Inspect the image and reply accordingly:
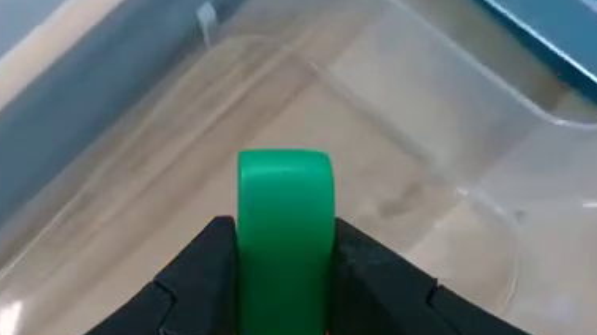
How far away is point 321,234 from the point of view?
9.2 centimetres

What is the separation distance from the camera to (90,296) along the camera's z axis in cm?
15.3

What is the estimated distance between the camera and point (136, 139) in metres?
0.16

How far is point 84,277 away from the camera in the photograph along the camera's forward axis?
0.503 feet

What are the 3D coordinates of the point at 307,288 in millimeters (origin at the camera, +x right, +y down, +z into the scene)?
(1, 22, 93)

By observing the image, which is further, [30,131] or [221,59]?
[221,59]

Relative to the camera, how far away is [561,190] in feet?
0.54

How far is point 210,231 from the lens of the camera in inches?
3.80

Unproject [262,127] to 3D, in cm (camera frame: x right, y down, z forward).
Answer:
(-1.2, -1.3, 16.4)

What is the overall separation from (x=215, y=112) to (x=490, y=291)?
99mm

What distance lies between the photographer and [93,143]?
0.525ft

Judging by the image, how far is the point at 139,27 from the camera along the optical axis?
149 mm

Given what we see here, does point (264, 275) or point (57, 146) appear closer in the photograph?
point (264, 275)

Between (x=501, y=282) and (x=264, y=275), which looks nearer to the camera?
(x=264, y=275)

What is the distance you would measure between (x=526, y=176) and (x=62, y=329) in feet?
0.49

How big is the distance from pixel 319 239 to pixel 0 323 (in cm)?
11.8

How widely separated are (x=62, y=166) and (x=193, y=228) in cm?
4.7

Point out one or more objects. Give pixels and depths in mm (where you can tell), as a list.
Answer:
- small green stapler (285, 229): 91 mm
- clear bin (119, 2)
